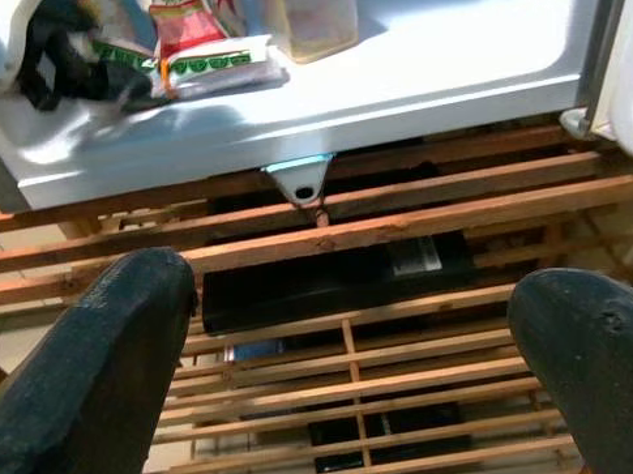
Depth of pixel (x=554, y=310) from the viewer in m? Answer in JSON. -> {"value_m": 0.086}
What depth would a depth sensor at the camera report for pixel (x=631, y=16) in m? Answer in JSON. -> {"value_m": 0.260}
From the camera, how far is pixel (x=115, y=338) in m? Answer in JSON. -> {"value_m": 0.067}
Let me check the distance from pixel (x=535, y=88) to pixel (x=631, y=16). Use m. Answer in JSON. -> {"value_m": 0.072}
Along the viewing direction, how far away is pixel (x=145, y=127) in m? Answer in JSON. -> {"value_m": 0.348}
